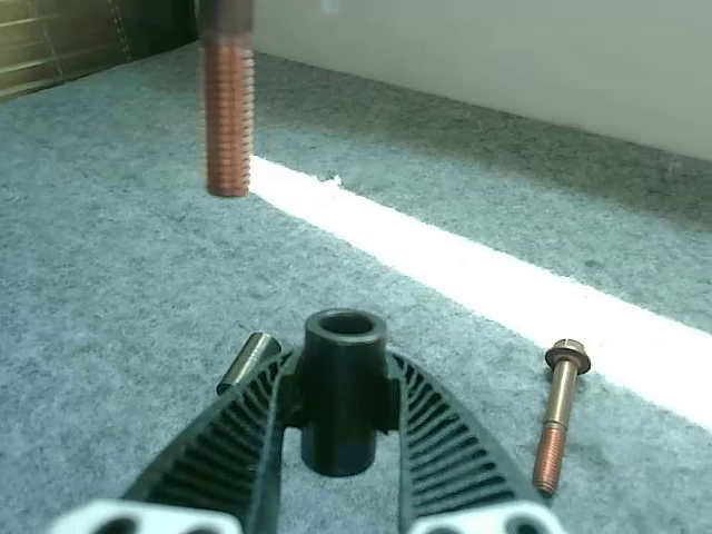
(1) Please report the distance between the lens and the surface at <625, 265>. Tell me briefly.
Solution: The camera sees the surface at <625, 265> at a depth of 30.1 centimeters.
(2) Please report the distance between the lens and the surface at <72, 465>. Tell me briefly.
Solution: The camera sees the surface at <72, 465> at a depth of 21.6 centimeters.
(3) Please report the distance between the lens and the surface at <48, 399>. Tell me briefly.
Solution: The camera sees the surface at <48, 399> at a depth of 24.3 centimeters.
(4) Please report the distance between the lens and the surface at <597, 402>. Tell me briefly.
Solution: The camera sees the surface at <597, 402> at a depth of 23.0 centimeters.
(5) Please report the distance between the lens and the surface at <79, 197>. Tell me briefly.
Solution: The camera sees the surface at <79, 197> at a depth of 38.8 centimeters.
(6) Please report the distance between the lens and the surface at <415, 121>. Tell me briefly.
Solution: The camera sees the surface at <415, 121> at a depth of 46.6 centimeters.
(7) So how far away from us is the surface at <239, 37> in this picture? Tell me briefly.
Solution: The camera is separated from the surface at <239, 37> by 9.1 centimeters.
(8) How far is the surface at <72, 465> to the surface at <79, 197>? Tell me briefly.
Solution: Measured in 3D, the distance from the surface at <72, 465> to the surface at <79, 197> is 24.1 centimeters.
